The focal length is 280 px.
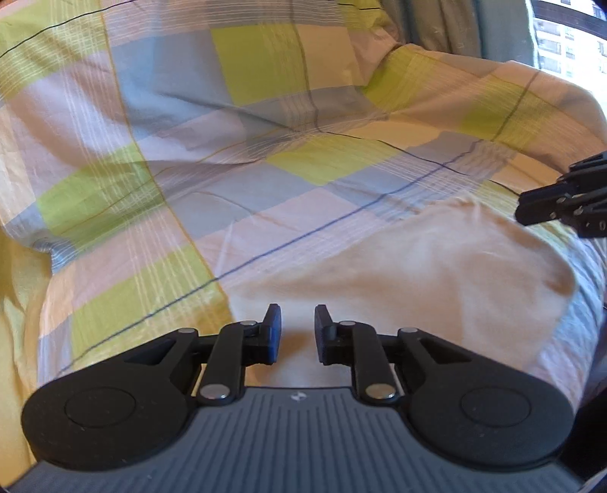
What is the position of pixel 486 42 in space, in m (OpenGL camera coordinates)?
(0.440, 0.464, -0.420)

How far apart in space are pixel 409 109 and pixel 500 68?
0.742ft

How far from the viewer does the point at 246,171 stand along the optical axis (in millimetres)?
425

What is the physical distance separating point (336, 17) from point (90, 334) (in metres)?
0.687

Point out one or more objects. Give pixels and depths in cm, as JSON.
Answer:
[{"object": "cream folded garment", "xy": [398, 273], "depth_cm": 20.0}, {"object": "checked duvet", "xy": [235, 159], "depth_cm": 43.8}, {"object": "checked bedspread", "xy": [228, 182], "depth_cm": 40.0}]

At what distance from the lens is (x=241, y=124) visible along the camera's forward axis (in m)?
0.423

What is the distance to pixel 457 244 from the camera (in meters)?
0.219

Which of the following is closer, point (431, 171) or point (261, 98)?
point (431, 171)

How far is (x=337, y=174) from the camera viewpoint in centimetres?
37.9

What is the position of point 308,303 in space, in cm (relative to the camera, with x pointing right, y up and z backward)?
(0.7, -4.2, -19.2)

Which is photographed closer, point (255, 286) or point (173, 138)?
point (255, 286)

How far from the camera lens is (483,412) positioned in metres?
0.045

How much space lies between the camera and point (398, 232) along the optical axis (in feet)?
0.772

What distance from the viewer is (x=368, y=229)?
275 mm

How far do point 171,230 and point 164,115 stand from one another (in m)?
0.162

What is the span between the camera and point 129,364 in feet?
0.209

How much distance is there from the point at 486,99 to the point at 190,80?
509 millimetres

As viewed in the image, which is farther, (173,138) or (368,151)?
(368,151)
